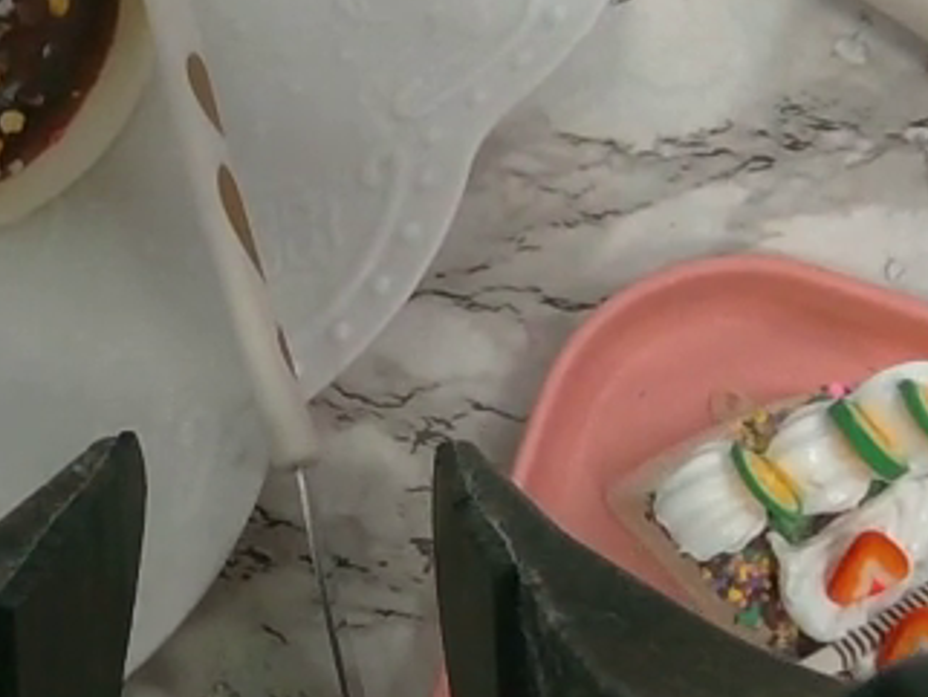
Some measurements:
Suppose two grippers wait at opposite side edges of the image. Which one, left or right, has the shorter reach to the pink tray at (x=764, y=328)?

right

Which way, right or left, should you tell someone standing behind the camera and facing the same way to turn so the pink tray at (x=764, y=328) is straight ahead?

right

